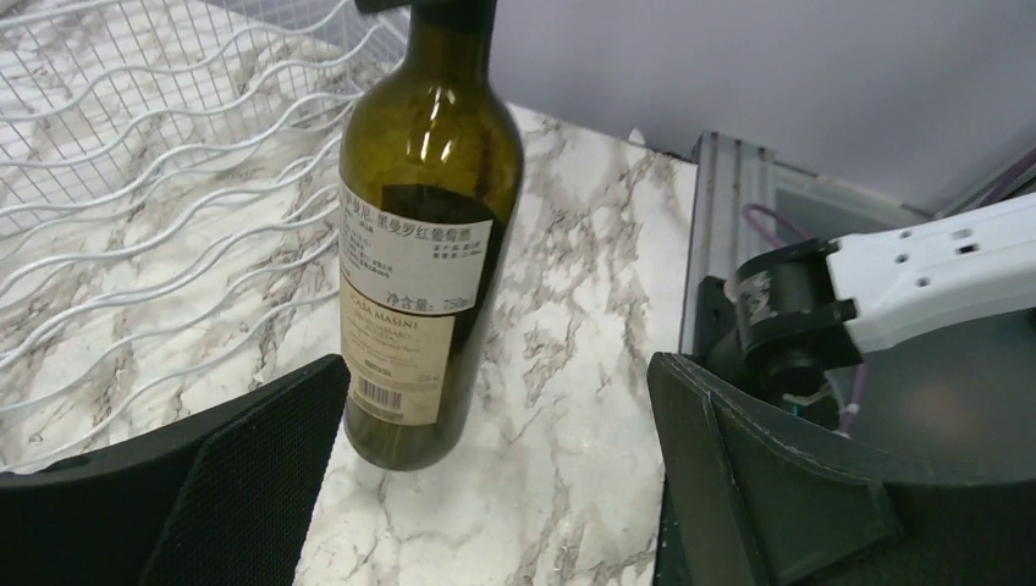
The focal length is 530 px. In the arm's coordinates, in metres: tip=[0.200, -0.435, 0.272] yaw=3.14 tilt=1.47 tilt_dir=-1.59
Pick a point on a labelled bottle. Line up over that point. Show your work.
Labelled bottle: pixel (422, 244)
Going straight down, the gripper lands at: (445, 535)
Offset right in the image ≈ -0.027 m
Offset up in the image ≈ 0.063 m
Image right, in the arm's axes = (cos(yaw), sin(yaw)) = (cos(3.14), sin(3.14)) = (-1.000, 0.002)
Image up, in the arm's axes = (-sin(yaw), cos(yaw)) = (-0.002, -1.000)
Move = offset right * image right + offset up * image up = -0.027 * (-1.000, 0.002) + 0.063 * (-0.002, -1.000) = (0.027, -0.063) m
Goal = tip + move = (0.200, -0.435) + (0.027, -0.063) = (0.227, -0.498) m
Length of the move = sqrt(0.027^2 + (-0.063)^2) = 0.069 m
Lined up already (within 0.02 m)? 0.069 >= 0.02, so no
